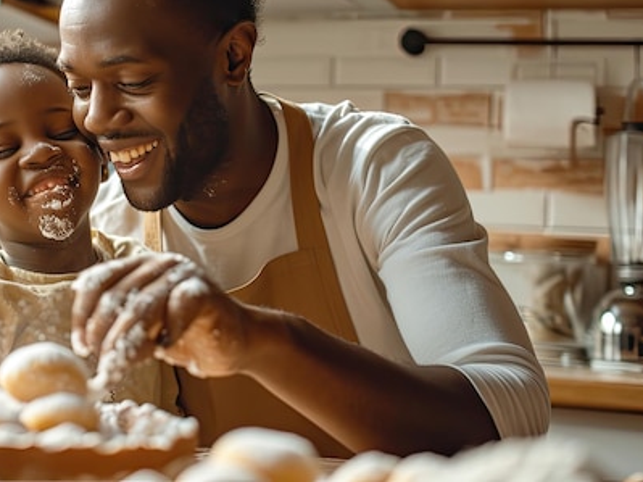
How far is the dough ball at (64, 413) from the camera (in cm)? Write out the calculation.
Opposite edges: (20, 413), (98, 413)
Real size ≈ 4.3 cm
Size in the image = 98 - 20 = 78 px
Focal length ≈ 1280 px
Depth = focal length × real size / size in the image = 1280 × 4.3 / 78 = 70.6 cm
